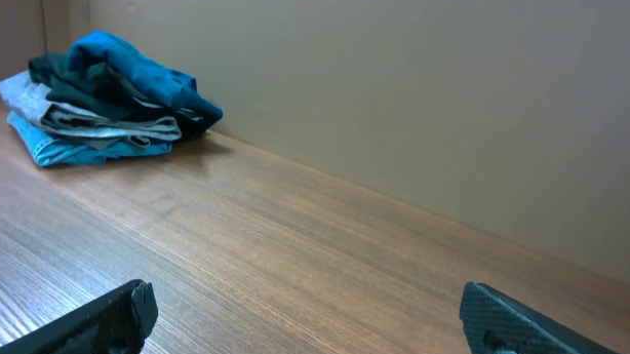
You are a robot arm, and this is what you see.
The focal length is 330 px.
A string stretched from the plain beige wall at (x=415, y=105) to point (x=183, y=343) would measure 0.477 metres.
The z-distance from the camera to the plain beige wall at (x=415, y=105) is 0.563 metres.
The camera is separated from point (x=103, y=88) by 0.514 metres.
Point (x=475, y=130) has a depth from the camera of 0.535 metres.
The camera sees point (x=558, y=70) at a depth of 0.464 metres.
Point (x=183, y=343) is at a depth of 0.281 metres.
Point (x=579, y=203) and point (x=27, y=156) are 0.855 metres apart.
